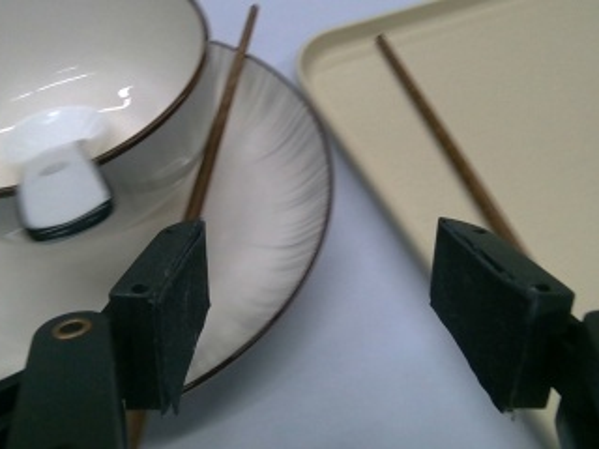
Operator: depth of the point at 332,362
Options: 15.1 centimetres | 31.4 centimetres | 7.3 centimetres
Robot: 15.1 centimetres
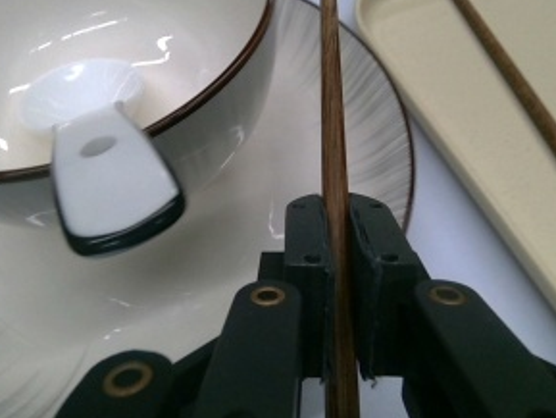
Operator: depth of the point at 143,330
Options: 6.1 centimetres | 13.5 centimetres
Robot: 13.5 centimetres
